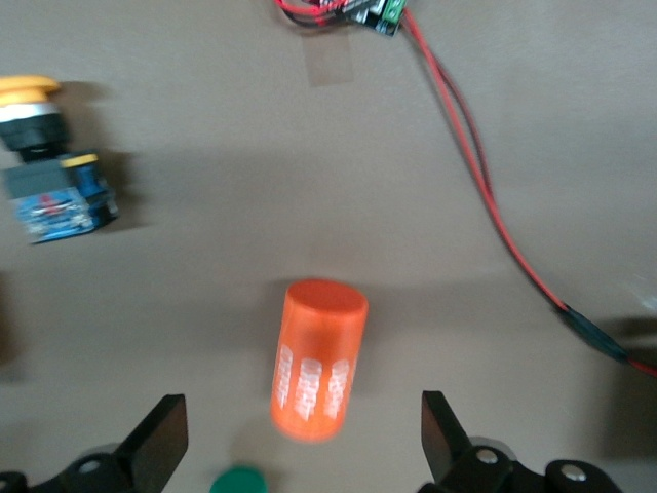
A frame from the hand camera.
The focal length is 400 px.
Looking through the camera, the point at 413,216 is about 231 mm away.
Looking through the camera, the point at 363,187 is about 226 mm away.
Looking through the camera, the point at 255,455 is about 284 mm away.
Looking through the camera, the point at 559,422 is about 275 mm away.
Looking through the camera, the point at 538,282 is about 241 mm away.
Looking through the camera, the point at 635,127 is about 217 mm away.
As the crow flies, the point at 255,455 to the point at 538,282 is 225 mm.
